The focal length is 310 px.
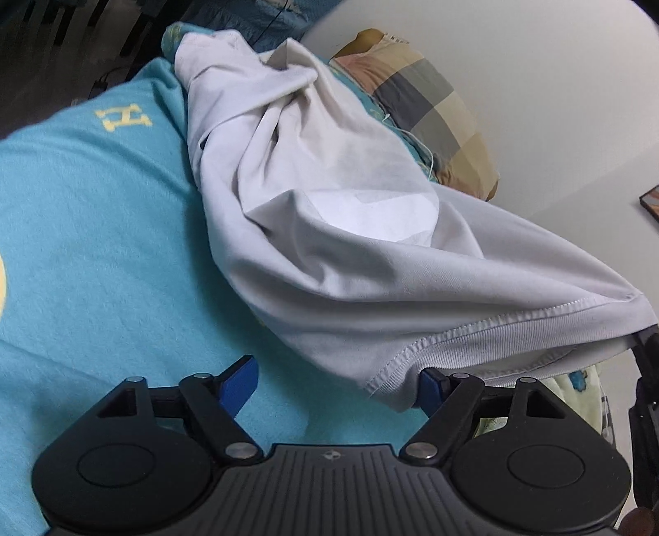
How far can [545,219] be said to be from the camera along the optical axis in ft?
3.770

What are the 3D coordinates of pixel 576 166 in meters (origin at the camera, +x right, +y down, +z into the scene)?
(1.126, -0.552, 0.993)

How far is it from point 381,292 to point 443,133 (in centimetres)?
97.1

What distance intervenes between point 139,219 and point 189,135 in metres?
0.088

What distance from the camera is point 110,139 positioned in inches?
6.77

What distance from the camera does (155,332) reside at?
153 mm

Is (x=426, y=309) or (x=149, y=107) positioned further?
(x=149, y=107)

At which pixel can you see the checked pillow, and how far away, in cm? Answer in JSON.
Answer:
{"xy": [433, 111], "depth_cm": 85.1}

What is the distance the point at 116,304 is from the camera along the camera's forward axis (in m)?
0.143

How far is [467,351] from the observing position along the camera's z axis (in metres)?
0.129

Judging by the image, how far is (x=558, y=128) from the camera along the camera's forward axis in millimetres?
920

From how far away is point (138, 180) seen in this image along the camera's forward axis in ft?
0.593

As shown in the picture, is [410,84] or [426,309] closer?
[426,309]

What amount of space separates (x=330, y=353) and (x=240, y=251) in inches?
2.59

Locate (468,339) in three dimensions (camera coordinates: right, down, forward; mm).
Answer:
(62, 24, 129)

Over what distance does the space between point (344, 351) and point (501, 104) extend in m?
1.315

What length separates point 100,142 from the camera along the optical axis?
165 millimetres

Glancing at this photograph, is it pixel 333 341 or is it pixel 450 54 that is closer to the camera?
pixel 333 341
